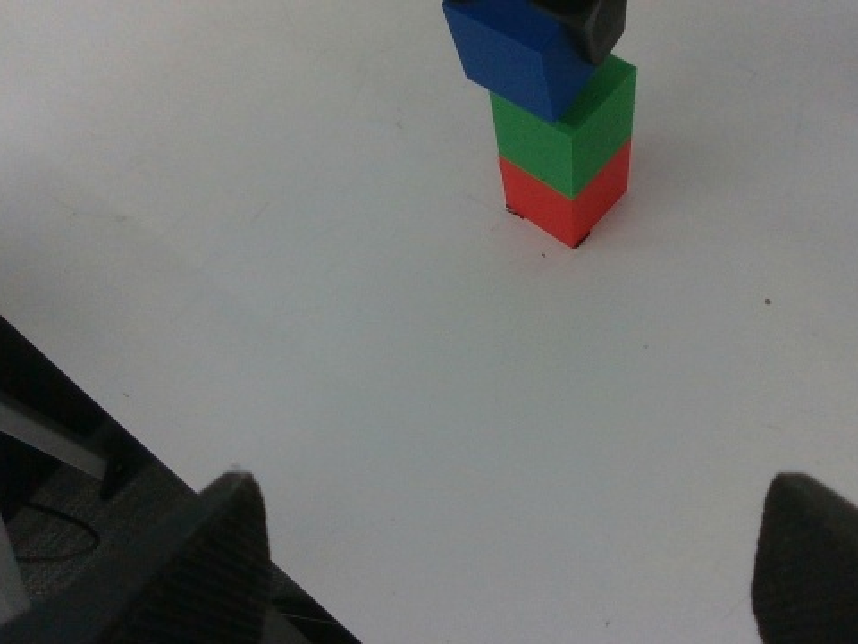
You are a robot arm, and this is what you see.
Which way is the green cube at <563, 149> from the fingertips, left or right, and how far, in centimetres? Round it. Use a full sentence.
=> The off-center distance of the green cube at <563, 149> from the gripper centerline is 4 cm to the right.
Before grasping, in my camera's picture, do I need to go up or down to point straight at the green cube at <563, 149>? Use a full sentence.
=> In this camera frame, the fingers aim at the green cube at <563, 149> once they move up.
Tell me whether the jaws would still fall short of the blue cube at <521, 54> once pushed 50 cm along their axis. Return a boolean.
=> false
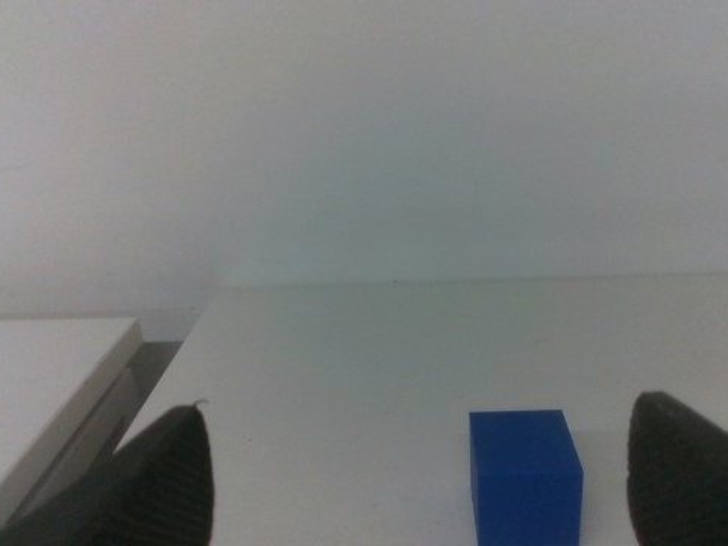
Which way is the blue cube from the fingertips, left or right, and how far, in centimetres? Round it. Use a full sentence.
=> The off-center distance of the blue cube from the gripper centerline is 6 cm to the right.
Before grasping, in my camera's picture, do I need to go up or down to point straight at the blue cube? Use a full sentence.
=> In this camera frame, the fingers aim at the blue cube once they move down.
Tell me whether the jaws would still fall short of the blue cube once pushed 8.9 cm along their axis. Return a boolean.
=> true
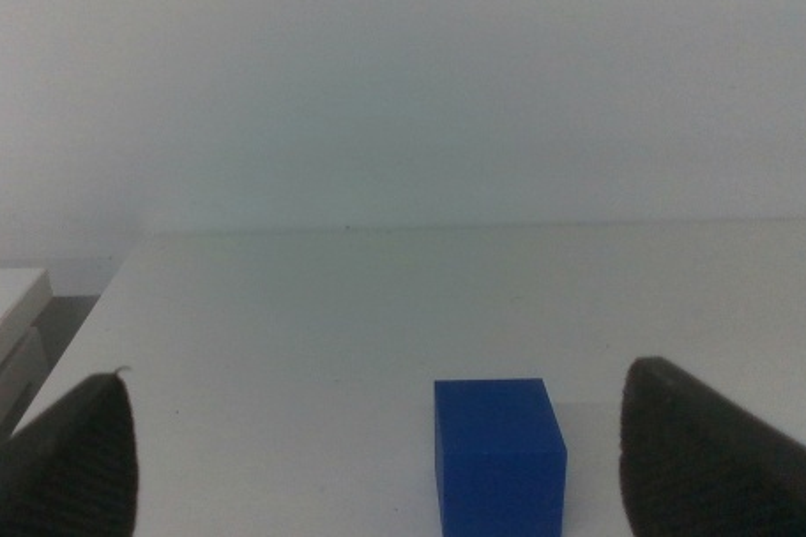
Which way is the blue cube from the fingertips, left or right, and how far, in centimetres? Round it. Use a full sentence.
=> The off-center distance of the blue cube from the gripper centerline is 6 cm to the right.
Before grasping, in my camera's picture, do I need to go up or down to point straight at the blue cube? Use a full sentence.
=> In this camera frame, the fingers aim at the blue cube once they move down.
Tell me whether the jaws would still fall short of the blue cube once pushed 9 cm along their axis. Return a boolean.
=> true
